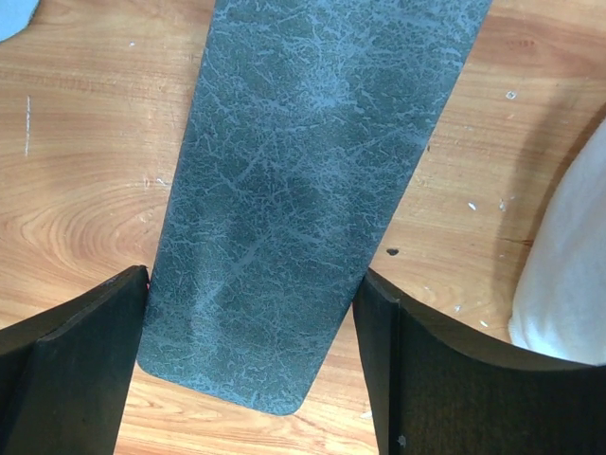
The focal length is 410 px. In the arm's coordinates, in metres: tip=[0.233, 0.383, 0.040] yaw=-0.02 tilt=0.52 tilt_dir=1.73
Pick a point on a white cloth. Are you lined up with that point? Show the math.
White cloth: at (592, 305)
Going straight down, the gripper lands at: (249, 278)
Error right in the picture ≈ 0.104 m
Error up in the picture ≈ 0.007 m (measured in the arm's xy plane; from this camera angle, the point appears below the landing spot)
Picture right, in the arm's axes = (cos(yaw), sin(yaw)) = (cos(-0.02), sin(-0.02)) = (1.000, -0.020)
Picture up, in the arm's axes = (-sin(yaw), cos(yaw)) = (0.020, 1.000)
Move = error right × picture right + error up × picture up = 0.104 × (1.000, -0.020) + 0.007 × (0.020, 1.000) = (0.104, 0.005) m
Goal = tip + move = (0.233, 0.383) + (0.104, 0.005) = (0.337, 0.388) m
Distance to move = √(0.104² + 0.005²) = 0.104 m
Lined up (within 0.02 m)? 0.104 ≥ 0.02, so no
